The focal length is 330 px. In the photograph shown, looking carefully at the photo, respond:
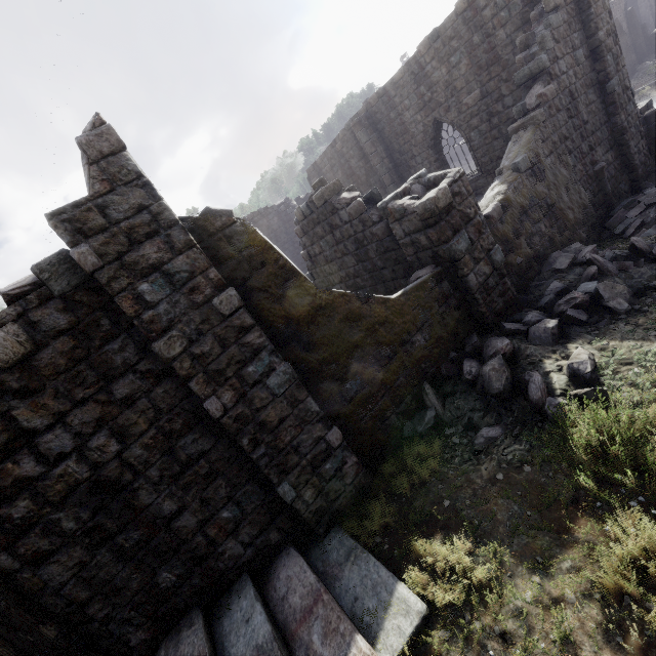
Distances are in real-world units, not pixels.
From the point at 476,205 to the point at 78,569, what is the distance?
9221 mm

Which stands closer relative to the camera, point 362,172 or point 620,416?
point 620,416

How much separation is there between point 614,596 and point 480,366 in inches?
153

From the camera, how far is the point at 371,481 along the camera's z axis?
5934 millimetres

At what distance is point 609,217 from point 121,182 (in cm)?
1361

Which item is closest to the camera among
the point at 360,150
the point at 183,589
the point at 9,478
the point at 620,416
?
the point at 9,478

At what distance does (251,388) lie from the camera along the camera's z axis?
4.96 metres

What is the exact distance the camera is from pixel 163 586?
468 cm

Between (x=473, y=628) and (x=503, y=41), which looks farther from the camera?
(x=503, y=41)

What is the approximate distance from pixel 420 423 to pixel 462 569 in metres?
2.77

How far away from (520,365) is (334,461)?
3.98 meters

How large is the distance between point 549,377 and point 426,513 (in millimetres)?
3156

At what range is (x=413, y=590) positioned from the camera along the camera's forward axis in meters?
4.05

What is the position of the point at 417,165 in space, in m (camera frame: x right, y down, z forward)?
(4.83, -8.75, 17.67)

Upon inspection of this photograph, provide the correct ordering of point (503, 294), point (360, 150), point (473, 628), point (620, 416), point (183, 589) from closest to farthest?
point (473, 628) < point (620, 416) < point (183, 589) < point (503, 294) < point (360, 150)

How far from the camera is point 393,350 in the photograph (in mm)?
6598

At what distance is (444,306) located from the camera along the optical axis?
724 centimetres

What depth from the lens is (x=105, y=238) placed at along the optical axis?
4152 mm

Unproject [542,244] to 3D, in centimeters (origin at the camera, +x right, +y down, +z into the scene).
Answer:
(597, -232, 912)

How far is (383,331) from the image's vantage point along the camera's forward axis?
6441mm

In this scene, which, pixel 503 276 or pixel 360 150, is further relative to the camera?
pixel 360 150

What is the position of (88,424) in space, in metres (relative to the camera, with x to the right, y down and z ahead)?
(-3.13, 1.27, 4.29)

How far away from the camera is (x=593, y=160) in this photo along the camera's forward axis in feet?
34.9
